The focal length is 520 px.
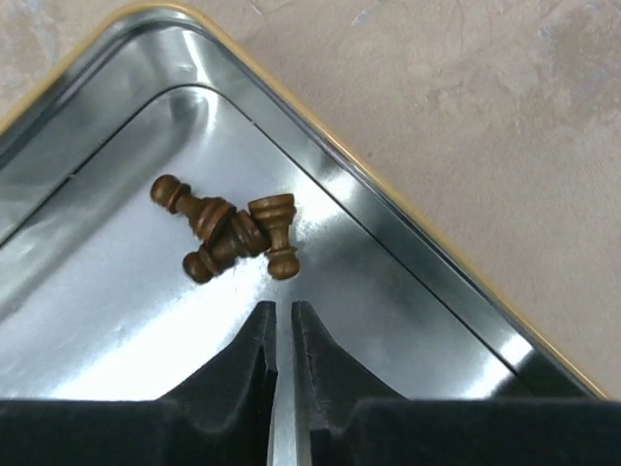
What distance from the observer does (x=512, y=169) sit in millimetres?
192

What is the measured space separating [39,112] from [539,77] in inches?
6.76

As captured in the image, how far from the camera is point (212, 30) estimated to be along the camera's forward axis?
13.0cm

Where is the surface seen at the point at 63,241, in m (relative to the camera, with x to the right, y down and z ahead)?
(-0.085, 0.003, 0.173)

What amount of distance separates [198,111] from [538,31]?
0.13 m

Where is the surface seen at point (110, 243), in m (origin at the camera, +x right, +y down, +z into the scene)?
(-0.069, 0.004, 0.175)

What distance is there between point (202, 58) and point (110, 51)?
0.089ft

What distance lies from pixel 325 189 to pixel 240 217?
0.03m

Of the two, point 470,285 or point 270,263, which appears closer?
point 470,285

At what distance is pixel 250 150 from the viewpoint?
0.18 metres

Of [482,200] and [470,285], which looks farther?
[482,200]

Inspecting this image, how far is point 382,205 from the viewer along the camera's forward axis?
0.533 feet

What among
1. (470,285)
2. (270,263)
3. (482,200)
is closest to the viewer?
(470,285)

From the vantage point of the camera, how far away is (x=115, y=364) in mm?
170

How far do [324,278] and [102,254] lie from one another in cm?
7.7

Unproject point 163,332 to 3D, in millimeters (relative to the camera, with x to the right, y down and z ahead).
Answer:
(-50, 34, 172)

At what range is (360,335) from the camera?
0.18m

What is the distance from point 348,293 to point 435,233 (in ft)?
0.19

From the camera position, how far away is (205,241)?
0.16m

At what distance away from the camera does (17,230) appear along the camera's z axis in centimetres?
17.2

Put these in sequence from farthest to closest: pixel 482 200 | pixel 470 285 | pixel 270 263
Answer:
pixel 482 200
pixel 270 263
pixel 470 285

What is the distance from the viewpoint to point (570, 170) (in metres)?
0.19
